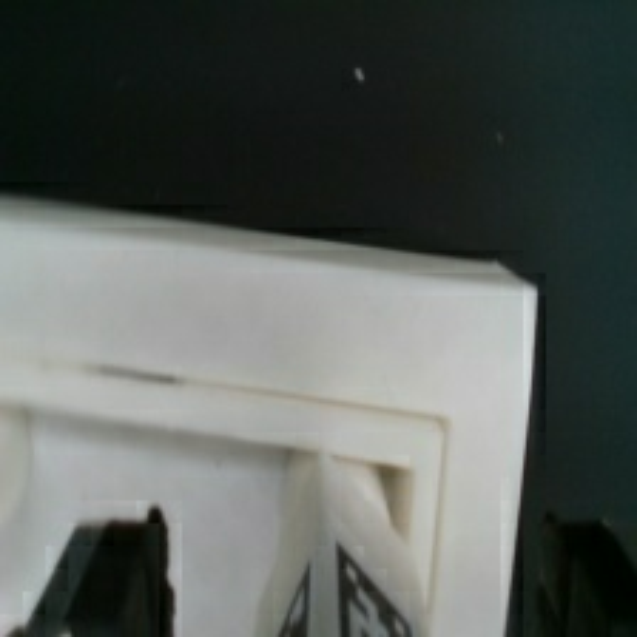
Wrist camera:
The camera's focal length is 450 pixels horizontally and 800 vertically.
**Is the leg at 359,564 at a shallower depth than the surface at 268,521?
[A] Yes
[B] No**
[A] Yes

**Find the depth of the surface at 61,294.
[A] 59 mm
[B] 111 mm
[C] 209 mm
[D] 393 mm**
[B] 111 mm

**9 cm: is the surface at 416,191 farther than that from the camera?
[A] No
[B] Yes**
[B] Yes

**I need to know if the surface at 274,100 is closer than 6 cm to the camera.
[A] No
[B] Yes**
[A] No

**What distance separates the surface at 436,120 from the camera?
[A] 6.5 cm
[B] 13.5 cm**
[B] 13.5 cm

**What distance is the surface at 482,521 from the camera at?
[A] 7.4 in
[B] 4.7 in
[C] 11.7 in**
[B] 4.7 in

